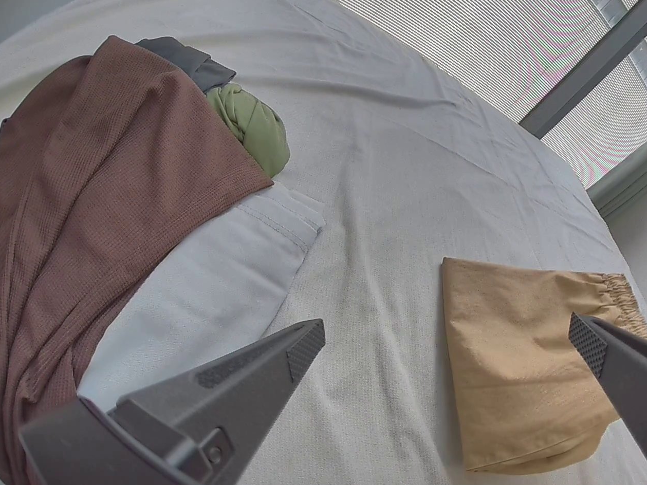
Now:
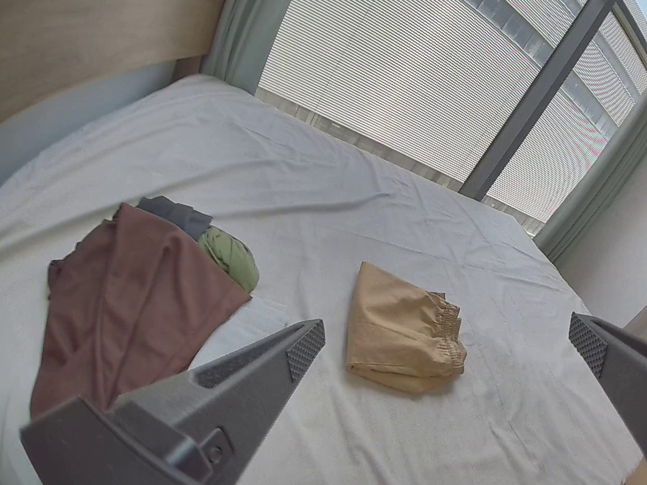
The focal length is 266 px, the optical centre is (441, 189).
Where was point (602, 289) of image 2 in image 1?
[641, 262]
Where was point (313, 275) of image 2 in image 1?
[364, 171]
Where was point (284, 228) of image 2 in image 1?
[331, 109]
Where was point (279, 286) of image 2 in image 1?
[315, 177]
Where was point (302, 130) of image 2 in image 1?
[359, 22]
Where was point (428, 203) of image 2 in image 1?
[493, 125]
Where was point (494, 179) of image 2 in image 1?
[560, 117]
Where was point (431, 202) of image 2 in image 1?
[495, 125]
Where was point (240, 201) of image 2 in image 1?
[277, 69]
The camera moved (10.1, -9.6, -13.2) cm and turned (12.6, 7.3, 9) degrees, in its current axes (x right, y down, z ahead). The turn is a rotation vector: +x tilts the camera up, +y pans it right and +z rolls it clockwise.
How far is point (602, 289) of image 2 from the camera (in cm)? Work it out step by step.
In image 1: (641, 262)
Lens distortion: too large to triangulate
Depth by eye ≈ 178.5 cm
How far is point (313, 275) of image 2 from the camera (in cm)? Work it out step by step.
In image 1: (364, 171)
Lens distortion: too large to triangulate
Depth by eye ≈ 48.7 cm
